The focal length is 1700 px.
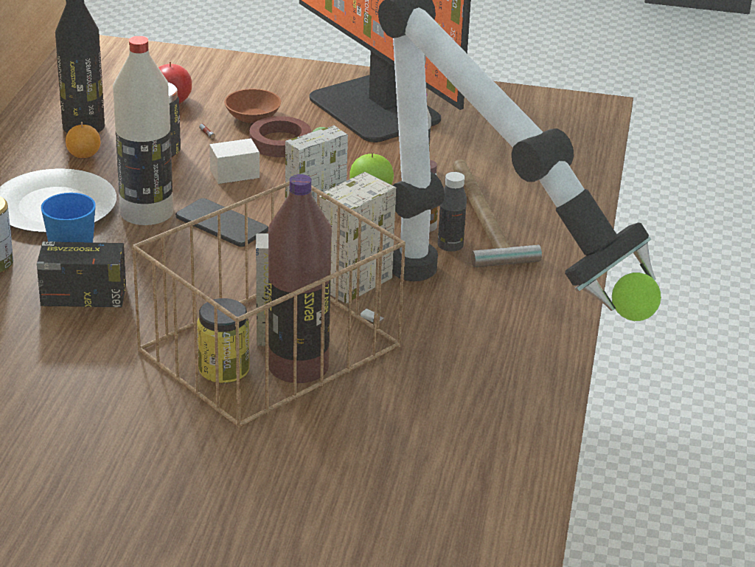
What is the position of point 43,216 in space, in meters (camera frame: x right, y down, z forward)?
(-0.510, -0.102, 2.602)

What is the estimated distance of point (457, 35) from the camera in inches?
112.59

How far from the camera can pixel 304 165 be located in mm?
2662

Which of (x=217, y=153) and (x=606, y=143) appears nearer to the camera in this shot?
(x=217, y=153)

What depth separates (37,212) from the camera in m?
2.81

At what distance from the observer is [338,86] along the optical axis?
3210 millimetres

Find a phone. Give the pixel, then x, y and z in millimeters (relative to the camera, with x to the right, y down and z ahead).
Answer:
(228, 222), at (-245, -100, 2790)

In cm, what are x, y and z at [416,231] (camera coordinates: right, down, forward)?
(6.0, -8.1, 263.9)

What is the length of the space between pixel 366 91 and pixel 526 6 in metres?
2.18

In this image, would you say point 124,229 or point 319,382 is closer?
point 319,382

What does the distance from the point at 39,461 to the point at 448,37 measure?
826 mm

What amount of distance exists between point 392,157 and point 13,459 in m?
1.00

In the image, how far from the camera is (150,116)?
2.69 meters

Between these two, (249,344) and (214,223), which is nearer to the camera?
(249,344)

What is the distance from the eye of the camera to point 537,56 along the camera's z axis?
4971 millimetres

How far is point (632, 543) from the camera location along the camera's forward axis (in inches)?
126.53

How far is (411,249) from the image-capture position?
2659mm

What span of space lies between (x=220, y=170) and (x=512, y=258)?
21.17 inches

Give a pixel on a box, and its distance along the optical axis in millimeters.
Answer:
[374,209], 2573 millimeters
